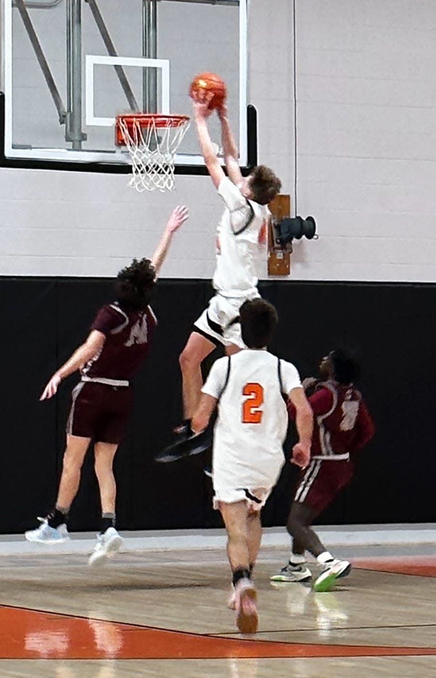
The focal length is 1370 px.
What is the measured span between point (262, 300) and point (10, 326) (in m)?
5.74

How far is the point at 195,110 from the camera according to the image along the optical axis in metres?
9.59

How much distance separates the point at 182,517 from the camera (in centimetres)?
1355

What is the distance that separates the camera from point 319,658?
6496mm

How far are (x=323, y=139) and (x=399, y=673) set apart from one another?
888cm

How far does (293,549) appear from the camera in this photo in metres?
9.96

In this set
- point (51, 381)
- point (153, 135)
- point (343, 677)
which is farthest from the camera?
point (153, 135)

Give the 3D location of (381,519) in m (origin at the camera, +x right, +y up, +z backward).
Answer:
(1.69, -1.87, -14.17)

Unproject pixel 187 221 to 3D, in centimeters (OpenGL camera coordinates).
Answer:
(-31, 118, -1370)

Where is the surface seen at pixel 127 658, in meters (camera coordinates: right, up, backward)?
(-0.43, -1.52, -6.49)

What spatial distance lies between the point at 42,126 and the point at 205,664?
7.16 m

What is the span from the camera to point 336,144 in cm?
1427

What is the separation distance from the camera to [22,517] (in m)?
13.0

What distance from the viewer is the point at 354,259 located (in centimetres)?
1426

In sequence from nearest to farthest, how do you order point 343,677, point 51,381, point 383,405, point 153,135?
1. point 343,677
2. point 51,381
3. point 153,135
4. point 383,405

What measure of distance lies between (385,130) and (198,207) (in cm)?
227

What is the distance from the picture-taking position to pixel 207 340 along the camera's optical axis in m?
9.90

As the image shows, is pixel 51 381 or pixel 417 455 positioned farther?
pixel 417 455

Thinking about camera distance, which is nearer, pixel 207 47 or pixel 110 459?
pixel 110 459

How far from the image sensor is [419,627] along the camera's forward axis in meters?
7.65

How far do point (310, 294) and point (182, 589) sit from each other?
5.00 meters

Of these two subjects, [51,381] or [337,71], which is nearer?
[51,381]

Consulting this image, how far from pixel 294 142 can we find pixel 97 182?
214 centimetres
